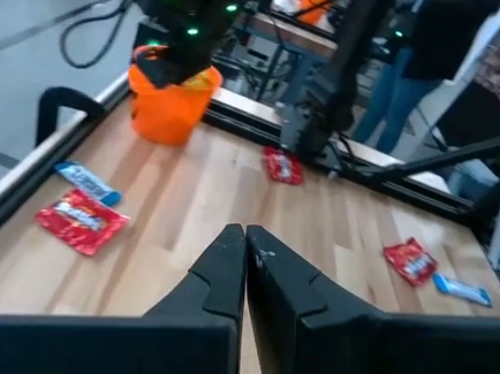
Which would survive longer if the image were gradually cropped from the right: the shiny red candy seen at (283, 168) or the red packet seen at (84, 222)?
The red packet.
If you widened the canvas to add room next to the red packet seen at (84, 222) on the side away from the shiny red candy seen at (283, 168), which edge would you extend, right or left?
Left.
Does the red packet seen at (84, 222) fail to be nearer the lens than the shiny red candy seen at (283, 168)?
No.
